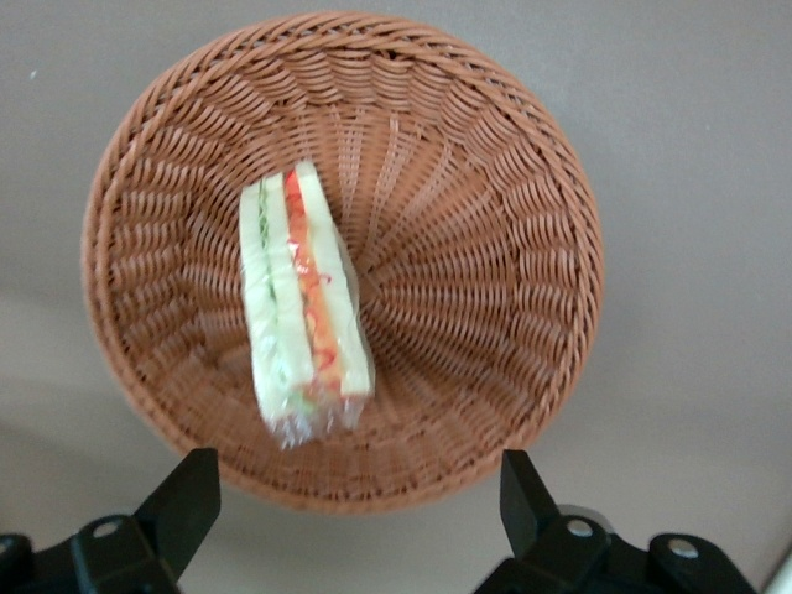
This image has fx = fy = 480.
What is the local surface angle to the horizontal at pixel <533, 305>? Roughly 58 degrees.
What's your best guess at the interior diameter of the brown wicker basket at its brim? Roughly 0.275 meters.
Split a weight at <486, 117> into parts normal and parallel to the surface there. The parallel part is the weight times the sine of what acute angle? Roughly 60 degrees.
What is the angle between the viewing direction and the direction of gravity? Roughly 17 degrees.
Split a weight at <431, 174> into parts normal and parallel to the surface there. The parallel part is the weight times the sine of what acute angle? Roughly 2 degrees.
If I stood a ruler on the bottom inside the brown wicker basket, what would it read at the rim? Roughly 0.046 meters.
